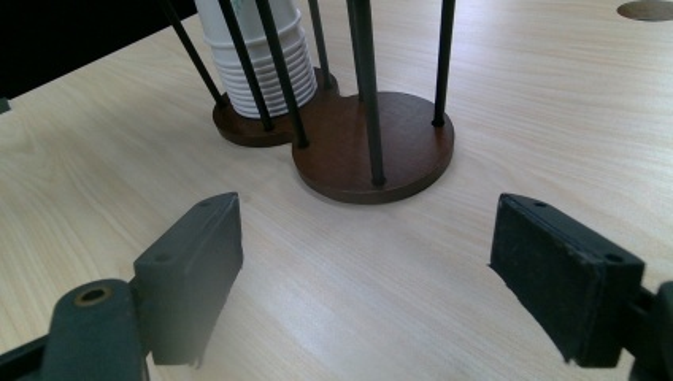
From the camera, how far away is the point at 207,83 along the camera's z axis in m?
0.276

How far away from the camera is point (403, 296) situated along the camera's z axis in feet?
0.523

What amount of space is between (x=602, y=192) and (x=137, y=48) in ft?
1.784

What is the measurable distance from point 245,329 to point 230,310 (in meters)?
0.014

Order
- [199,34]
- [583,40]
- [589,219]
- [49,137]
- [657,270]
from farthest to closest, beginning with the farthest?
1. [199,34]
2. [49,137]
3. [583,40]
4. [589,219]
5. [657,270]

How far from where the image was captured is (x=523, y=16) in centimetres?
33.9

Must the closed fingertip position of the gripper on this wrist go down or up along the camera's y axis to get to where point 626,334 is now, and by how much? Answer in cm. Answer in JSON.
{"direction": "down", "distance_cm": 1.9}

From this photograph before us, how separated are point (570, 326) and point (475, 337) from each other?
0.077m

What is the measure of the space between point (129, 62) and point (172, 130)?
0.719 feet

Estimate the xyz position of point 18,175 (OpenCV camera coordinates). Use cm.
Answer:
(-27.2, -1.4, 29.4)

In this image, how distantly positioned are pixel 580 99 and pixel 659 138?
53 mm

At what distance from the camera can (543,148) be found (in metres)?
0.209

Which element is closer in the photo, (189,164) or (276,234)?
(276,234)

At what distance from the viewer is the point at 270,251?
0.191m

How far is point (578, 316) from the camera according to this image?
69mm

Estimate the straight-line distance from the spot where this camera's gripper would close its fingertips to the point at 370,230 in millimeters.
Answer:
78

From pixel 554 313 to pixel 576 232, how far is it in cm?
1.9

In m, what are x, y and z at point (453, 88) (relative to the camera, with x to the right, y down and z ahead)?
(0.094, -0.082, 0.272)

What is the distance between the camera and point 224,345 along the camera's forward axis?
15.8 centimetres

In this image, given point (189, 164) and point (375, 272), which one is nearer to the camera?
point (375, 272)

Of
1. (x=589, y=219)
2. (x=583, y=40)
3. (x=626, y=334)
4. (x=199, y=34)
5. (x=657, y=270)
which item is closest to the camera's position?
(x=626, y=334)

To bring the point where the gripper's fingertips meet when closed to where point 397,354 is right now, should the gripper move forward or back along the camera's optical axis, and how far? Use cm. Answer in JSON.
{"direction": "forward", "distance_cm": 3.0}

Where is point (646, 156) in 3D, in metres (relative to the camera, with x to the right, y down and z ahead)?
(0.175, -0.020, 0.191)

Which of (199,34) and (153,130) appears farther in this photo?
(199,34)

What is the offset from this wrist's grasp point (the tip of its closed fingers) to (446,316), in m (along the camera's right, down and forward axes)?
(0.040, 0.046, 0.037)

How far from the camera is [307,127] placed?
249 mm

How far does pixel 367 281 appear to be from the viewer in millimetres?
168
